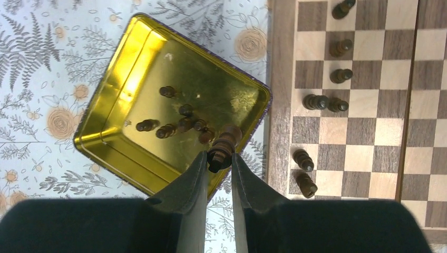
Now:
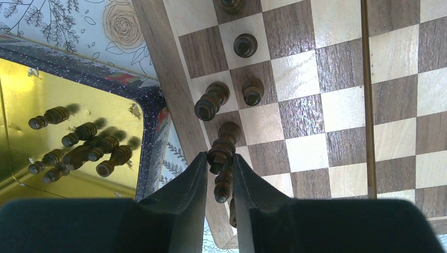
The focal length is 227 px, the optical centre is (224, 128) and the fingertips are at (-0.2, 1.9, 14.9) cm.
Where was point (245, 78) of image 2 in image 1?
[331, 97]
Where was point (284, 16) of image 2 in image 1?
[365, 66]
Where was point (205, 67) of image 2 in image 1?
[307, 83]
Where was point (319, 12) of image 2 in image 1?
[385, 69]
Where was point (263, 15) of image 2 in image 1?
[352, 62]
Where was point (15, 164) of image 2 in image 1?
[108, 122]
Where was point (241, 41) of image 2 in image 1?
[335, 73]
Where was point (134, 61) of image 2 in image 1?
[248, 69]
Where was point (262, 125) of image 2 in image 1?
[333, 131]
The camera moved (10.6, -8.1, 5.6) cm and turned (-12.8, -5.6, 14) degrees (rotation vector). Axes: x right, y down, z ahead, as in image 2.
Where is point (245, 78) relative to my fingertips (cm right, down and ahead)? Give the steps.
Same point in image 1: (331, 97)
Lens distortion: small
Without the rotation = (331, 97) rotated by (12.8, 5.6, -14) degrees = (350, 8)
Parallax in x = 350 − 245 = 105 px
Pixels from centre = 350 − 224 = 126 px
Depth = (focal length × move right − pixels from centre × move ahead) / parallax = (227 × 10.6 − 126 × 5.6) / 105 = (2406.2 − 705.6) / 105 = 1700.6 / 105 = 16.2 cm
Right of the camera = (x − centre x) × depth / focal length = (245 − 224) × 16.2 / 227 = 1.5 cm
Down from the camera = (y − centre y) × depth / focal length = (78 − 128) × 16.2 / 227 = -3.6 cm
From the fingertips = (right, down, depth) − fingertips = (1.5, -3.6, 16.2) − (-0.2, 1.9, 14.9) = (1.7, -5.5, 1.3) cm
If I closed now, would that point be between the fingertips? no
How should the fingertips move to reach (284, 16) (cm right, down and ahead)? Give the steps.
Same point in image 1: (365, 66)
Lens distortion: small
Without the rotation = (365, 66) rotated by (12.8, 5.6, -14) degrees = (387, -43)
Parallax in x = 387 − 284 = 103 px
Pixels from centre = 387 − 224 = 163 px
Depth = (focal length × move right − pixels from centre × move ahead) / parallax = (227 × 10.6 − 163 × 5.6) / 103 = (2406.2 − 912.8) / 103 = 1493.4 / 103 = 14.5 cm
Right of the camera = (x − centre x) × depth / focal length = (284 − 224) × 14.5 / 227 = 3.8 cm
Down from the camera = (y − centre y) × depth / focal length = (16 − 128) × 14.5 / 227 = -7.2 cm
From the fingertips = (right, down, depth) − fingertips = (3.8, -7.2, 14.5) − (-0.2, 1.9, 14.9) = (4.0, -9.1, -0.4) cm
If I closed now, would that point be between the fingertips? no
